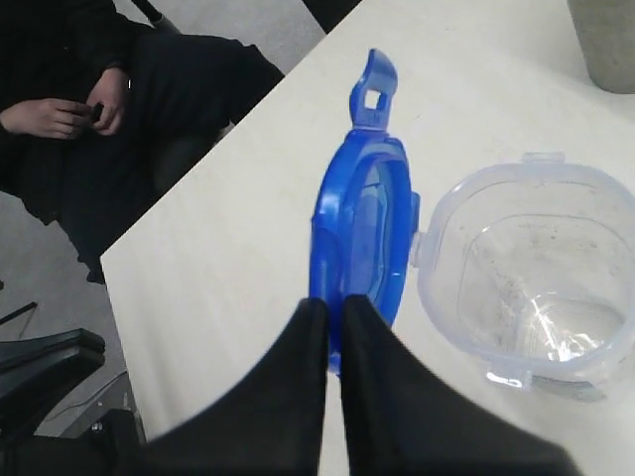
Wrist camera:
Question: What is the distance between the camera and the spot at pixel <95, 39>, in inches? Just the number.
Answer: 42.8

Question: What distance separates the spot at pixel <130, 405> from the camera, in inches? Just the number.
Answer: 19.0

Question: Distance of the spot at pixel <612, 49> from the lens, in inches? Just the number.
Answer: 13.0

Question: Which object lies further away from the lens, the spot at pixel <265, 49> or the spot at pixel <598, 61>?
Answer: spot at pixel <265, 49>

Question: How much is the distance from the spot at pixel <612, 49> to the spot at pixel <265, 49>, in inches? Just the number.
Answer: 69.1

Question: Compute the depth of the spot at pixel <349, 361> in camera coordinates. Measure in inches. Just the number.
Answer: 3.7

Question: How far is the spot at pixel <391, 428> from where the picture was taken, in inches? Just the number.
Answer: 2.4

